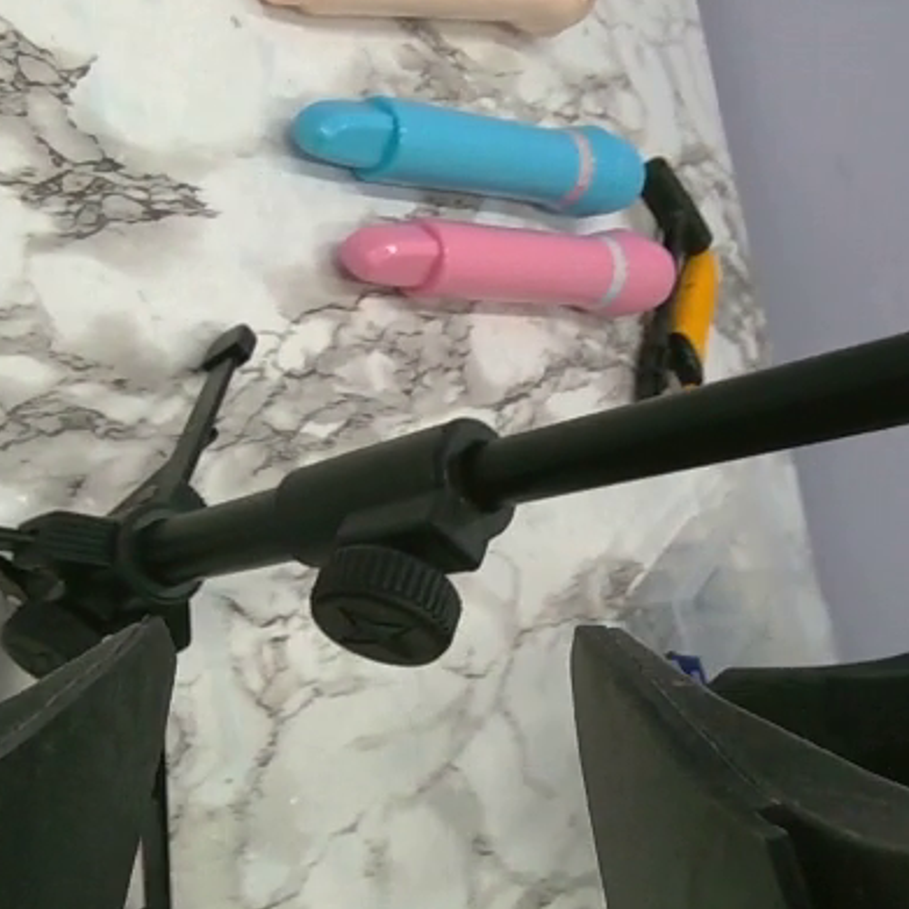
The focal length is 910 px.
To tow the pole located at (x=761, y=410) further from the centre of the photo, which side of it should the rope be tied to, left or right?
Answer:
Right
Is it false that the pole located at (x=761, y=410) sits right of the photo's centre?
Answer:
No
